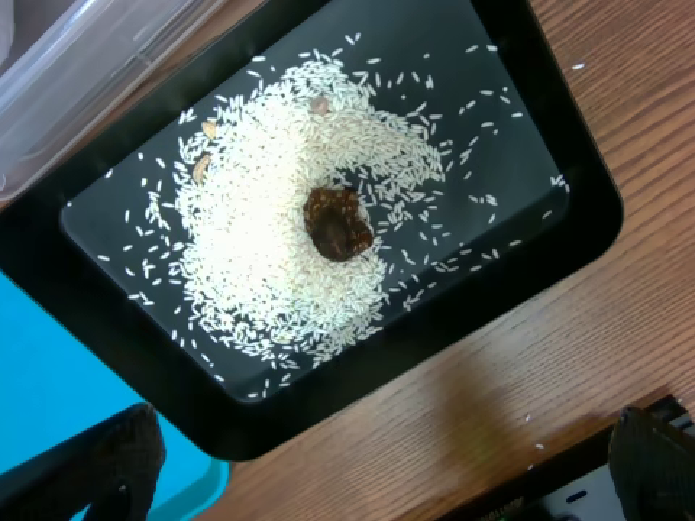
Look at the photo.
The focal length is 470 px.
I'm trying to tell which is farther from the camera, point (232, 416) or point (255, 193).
That would be point (232, 416).
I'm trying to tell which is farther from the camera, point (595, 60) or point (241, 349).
That would be point (241, 349).
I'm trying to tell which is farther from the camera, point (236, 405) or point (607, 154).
That would be point (236, 405).
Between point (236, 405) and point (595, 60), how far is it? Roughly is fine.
Looks like 12 inches.
